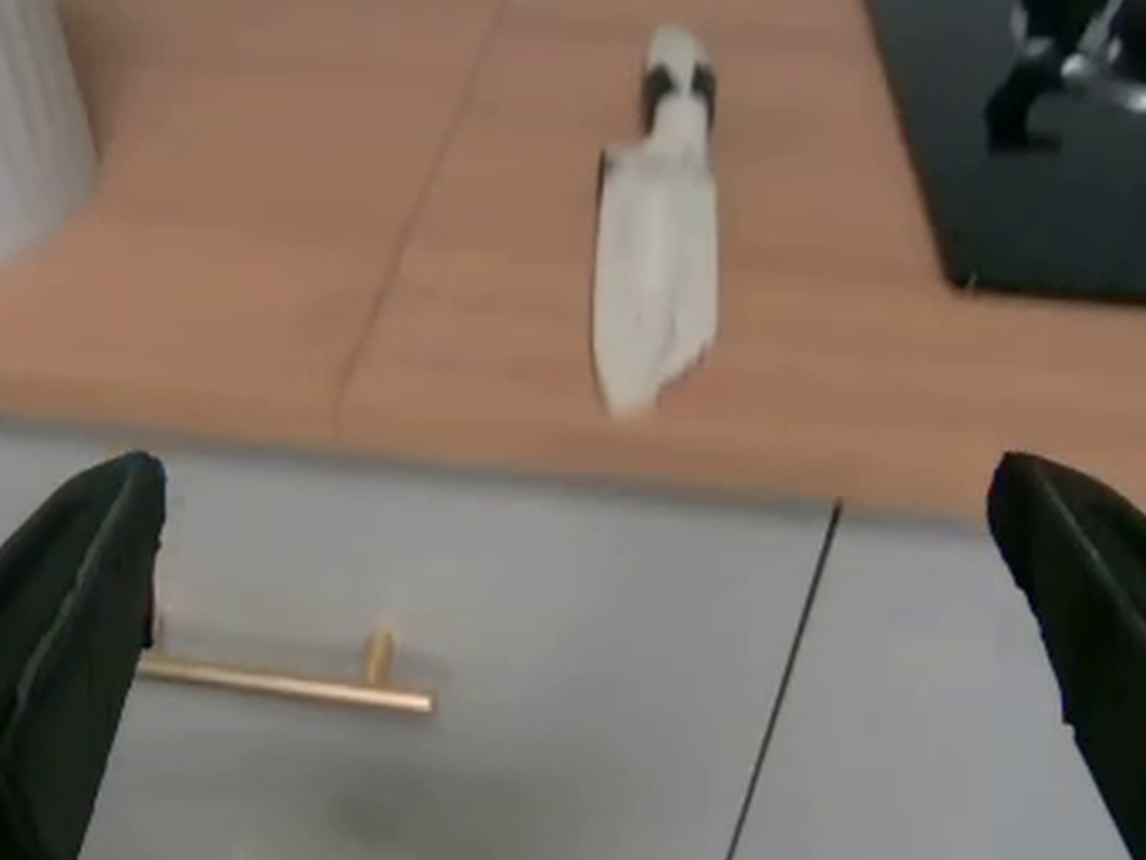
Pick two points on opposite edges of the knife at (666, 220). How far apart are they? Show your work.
Actual size: about 4.2 cm
Edges: (598, 220), (719, 220)
Size in pixels = 719 - 598 = 121 px
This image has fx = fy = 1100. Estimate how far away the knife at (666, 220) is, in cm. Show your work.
Distance = focal length * actual size / size in pixels = 1100 * 4.2 / 121 = 38.2 cm
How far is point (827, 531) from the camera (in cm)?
36.6
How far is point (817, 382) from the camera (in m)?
0.34
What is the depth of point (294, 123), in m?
0.45
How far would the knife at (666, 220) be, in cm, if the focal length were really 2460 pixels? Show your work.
Distance = focal length * actual size / size in pixels = 2460 * 4.2 / 121 = 85.4 cm
